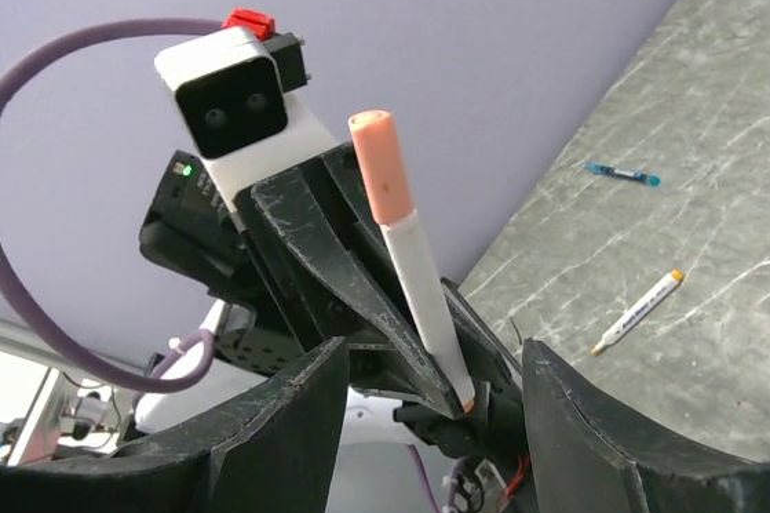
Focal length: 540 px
The arm's lateral step to align the jaws with the white pen at (668, 283) is 206 millimetres to the right.
With respect to the fingers, the red-orange pen cap is located on the left.
Ignoring sideways offset, the white pen at (668, 283) is ahead of the fingertips along the tool axis by 245 millimetres.
